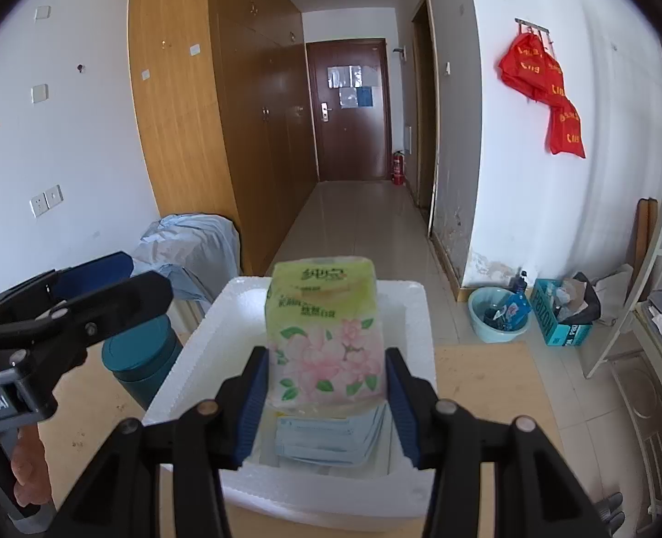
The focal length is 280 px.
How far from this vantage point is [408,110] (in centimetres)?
271.4

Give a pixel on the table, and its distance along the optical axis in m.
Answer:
(486, 377), 0.306 m

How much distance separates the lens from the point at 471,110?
1096 mm

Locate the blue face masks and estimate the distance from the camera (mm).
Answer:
[325, 442], 189 mm

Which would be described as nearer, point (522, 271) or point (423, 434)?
point (423, 434)

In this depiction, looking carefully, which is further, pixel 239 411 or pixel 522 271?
pixel 522 271

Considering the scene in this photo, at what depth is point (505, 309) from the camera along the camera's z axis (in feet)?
4.021

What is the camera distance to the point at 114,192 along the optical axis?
1.140 metres

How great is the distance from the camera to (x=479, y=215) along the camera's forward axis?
48.97 inches

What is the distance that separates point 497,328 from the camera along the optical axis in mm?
1221

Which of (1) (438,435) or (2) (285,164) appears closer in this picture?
(1) (438,435)

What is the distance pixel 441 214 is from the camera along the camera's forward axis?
189.6 cm

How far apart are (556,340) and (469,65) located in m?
1.464

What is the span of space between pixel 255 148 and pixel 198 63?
73.4cm

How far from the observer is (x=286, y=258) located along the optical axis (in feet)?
6.984

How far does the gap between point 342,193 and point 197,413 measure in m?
3.418

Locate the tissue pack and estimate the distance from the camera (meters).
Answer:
[325,332], 0.115 meters

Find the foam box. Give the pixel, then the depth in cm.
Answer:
(410, 309), 20.1 cm

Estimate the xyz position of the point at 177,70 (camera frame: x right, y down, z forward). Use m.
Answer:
(-0.807, -1.076, 1.053)

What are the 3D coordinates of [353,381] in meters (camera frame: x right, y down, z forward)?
(0.009, 0.044, 0.104)

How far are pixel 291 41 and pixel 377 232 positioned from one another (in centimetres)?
231.4
